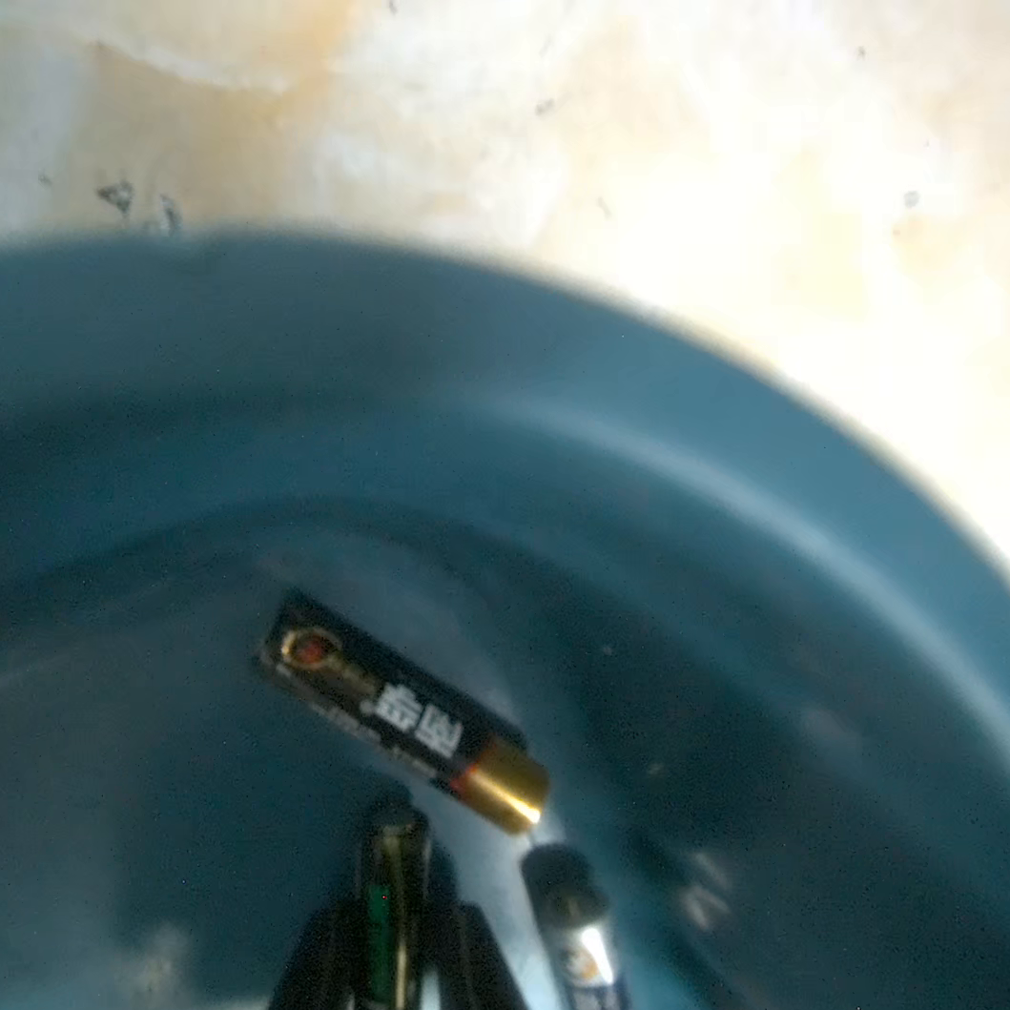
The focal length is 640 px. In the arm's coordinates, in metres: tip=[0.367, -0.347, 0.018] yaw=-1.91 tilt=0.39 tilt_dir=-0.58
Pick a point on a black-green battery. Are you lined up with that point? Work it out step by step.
Black-green battery: at (389, 970)
Spot straight below the gripper: (413, 936)
Offset right in the picture ≈ -0.004 m
Offset up in the picture ≈ 0.001 m
Picture right, in the arm's axes = (cos(yaw), sin(yaw)) = (cos(-1.91), sin(-1.91)) = (-0.333, -0.943)
Picture up, in the arm's axes = (-sin(yaw), cos(yaw)) = (0.943, -0.333)
Move = offset right × picture right + offset up × picture up = -0.004 × (-0.333, -0.943) + 0.001 × (0.943, -0.333) = (0.002, 0.003) m
New position = tip + move = (0.367, -0.347) + (0.002, 0.003) = (0.369, -0.344) m
Distance to move = √(0.002² + 0.003²) = 0.004 m
Lined up (within 0.02 m)? 0.004 < 0.02, so yes
